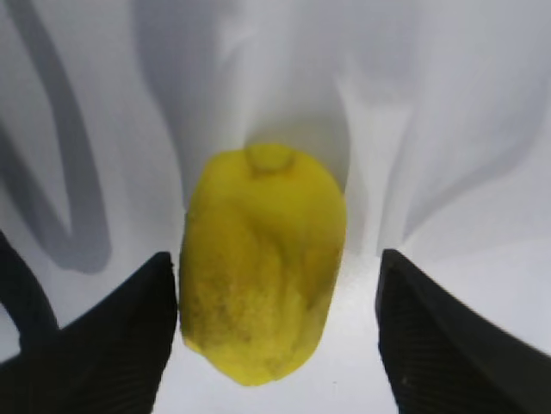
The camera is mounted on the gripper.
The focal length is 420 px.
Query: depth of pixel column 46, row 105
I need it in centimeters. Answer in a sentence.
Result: From the viewpoint of this photo, pixel column 46, row 105 is 14.3 cm away.
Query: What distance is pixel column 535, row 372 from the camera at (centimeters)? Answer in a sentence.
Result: Pixel column 535, row 372 has a depth from the camera of 6.5 cm.
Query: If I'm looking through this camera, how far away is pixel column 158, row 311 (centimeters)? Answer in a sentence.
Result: Pixel column 158, row 311 has a depth from the camera of 10.2 cm.
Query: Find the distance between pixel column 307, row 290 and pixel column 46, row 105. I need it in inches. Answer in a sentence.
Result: The distance from pixel column 307, row 290 to pixel column 46, row 105 is 4.2 in.
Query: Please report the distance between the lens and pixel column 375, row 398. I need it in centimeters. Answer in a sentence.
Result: Pixel column 375, row 398 lies at roughly 17.4 cm from the camera.
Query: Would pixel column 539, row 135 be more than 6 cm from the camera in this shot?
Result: Yes
